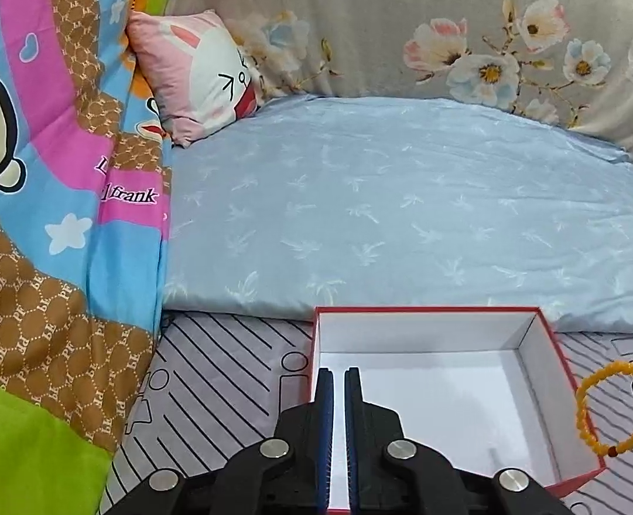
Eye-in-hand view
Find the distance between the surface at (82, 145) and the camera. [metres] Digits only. 0.444
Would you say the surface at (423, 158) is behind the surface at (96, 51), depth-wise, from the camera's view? yes
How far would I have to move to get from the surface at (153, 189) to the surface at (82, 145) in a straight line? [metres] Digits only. 0.142
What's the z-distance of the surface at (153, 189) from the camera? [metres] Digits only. 0.488
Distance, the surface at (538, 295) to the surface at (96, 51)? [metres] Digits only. 0.774
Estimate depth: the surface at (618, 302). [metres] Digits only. 0.351
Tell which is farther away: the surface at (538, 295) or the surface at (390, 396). surface at (538, 295)
